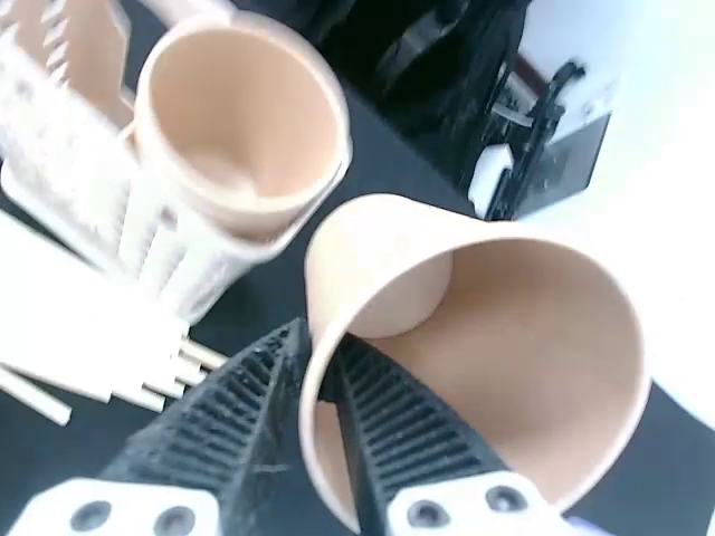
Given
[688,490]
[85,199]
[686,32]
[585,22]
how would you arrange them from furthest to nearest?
1. [585,22]
2. [686,32]
3. [688,490]
4. [85,199]

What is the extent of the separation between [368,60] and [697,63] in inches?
20.58

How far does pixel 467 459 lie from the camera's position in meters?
0.09

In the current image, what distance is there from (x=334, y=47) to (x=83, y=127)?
0.77 metres

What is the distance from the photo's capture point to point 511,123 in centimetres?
98.4

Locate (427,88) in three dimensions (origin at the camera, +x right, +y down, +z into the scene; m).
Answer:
(0.126, -0.288, 0.850)

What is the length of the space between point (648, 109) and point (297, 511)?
0.82 meters

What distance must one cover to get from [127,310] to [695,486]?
1.728 ft

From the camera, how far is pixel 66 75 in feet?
0.81

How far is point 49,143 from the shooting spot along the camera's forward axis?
0.682ft

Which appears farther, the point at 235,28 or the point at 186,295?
the point at 186,295

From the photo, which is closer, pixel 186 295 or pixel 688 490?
pixel 186 295

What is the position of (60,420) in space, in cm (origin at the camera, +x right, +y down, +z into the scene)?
(-15.9, 8.7, 27.8)

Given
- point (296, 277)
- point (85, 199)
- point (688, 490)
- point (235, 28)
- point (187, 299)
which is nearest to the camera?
point (235, 28)

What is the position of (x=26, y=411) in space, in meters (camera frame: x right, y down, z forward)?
(-0.175, 0.081, 0.273)

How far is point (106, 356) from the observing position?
0.961ft

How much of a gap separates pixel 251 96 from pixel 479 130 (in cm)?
70.1

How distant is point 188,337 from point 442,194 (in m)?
0.24

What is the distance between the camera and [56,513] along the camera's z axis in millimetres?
72

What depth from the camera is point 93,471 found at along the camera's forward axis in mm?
280

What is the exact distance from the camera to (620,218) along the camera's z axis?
77.1cm

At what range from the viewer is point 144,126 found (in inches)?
6.35

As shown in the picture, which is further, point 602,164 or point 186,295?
point 602,164
